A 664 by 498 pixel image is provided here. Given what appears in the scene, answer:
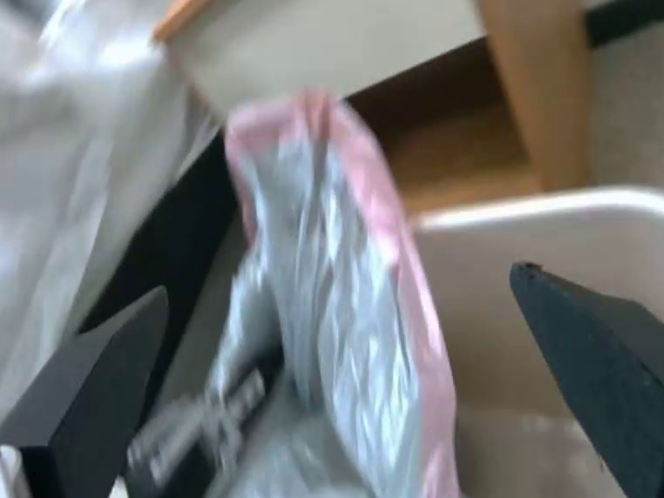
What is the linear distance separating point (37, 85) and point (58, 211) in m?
0.11

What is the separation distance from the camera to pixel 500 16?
38.2 centimetres

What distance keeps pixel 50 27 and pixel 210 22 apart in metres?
0.23

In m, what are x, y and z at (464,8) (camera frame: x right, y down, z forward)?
(0.115, -0.159, 0.375)

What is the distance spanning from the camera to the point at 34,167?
430mm

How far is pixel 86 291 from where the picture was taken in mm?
470

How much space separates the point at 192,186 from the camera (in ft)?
2.07

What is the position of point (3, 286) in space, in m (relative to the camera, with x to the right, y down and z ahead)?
(-0.335, 0.029, 0.408)

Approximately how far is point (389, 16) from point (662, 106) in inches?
16.31

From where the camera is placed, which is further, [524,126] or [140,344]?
[524,126]

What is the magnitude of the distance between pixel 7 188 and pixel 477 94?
639 mm

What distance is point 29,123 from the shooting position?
0.41 m

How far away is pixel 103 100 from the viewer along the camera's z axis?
0.53 meters

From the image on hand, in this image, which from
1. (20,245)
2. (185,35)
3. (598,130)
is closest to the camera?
(20,245)

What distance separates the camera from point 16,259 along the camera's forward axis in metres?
0.42

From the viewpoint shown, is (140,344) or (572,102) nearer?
(140,344)

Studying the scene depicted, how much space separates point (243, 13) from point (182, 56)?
12.3 cm

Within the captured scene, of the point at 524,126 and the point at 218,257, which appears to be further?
the point at 218,257

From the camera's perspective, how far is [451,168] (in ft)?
2.10

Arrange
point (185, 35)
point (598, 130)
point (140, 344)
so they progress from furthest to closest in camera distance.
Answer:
point (598, 130) → point (185, 35) → point (140, 344)

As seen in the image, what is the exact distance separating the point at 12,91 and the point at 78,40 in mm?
182

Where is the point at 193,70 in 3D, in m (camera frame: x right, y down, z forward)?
(-0.181, -0.176, 0.542)

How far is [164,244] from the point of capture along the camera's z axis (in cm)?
58.4
